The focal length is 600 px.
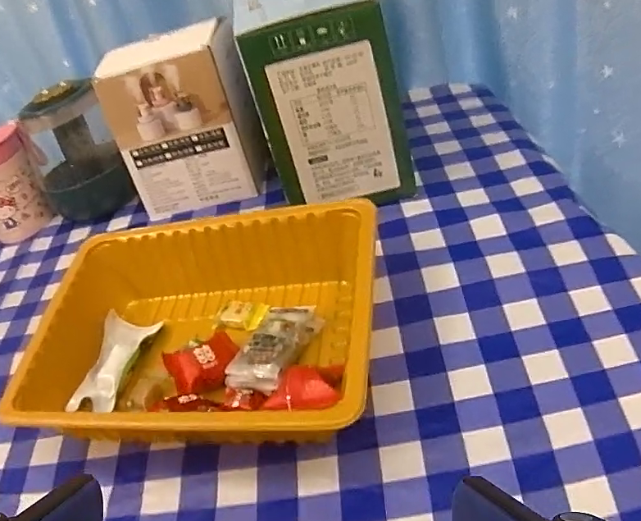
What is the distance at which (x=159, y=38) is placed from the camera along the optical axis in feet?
2.088

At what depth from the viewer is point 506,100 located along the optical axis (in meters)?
0.858

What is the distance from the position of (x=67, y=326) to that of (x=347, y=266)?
242 millimetres

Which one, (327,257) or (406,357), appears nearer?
(406,357)

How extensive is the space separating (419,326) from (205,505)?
20.9cm

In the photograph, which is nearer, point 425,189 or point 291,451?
point 291,451

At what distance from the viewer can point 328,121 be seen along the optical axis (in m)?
0.551

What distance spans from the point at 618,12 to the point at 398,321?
1.903 ft

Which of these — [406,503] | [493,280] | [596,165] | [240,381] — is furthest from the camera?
[596,165]

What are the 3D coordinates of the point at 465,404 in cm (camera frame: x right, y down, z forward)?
(10.0, 9.6, 40.3)

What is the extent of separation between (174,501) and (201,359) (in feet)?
0.355

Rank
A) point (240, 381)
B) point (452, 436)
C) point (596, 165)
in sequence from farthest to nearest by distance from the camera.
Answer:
point (596, 165) > point (240, 381) > point (452, 436)

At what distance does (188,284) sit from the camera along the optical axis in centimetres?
54.8

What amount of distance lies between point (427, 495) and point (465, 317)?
0.512 feet

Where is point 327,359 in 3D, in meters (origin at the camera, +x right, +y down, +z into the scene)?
(0.006, 0.075, 0.461)

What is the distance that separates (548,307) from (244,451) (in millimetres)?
255

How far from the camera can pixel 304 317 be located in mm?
473

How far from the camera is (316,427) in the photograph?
34.2cm

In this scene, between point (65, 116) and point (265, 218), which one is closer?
point (265, 218)

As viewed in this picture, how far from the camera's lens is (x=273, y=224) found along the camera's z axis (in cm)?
50.7

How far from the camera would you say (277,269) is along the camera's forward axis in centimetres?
52.7

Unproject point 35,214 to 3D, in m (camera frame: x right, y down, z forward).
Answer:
(-0.371, -0.068, 0.744)

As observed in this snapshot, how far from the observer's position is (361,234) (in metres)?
0.463
